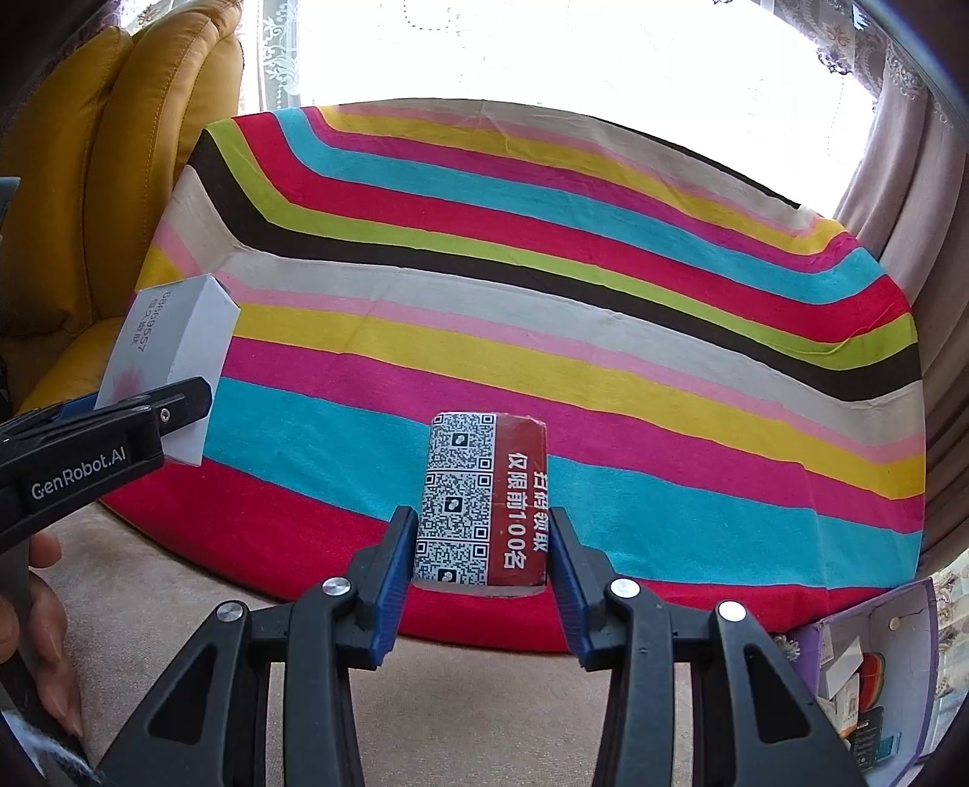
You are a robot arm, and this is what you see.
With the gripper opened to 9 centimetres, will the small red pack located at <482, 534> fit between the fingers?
Yep.
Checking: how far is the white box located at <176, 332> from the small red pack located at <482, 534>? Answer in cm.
Close to 15.6 centimetres.
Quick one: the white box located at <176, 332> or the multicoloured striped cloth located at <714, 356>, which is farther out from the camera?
I'd go with the multicoloured striped cloth.
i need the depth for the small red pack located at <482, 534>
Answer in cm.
10.1 centimetres.
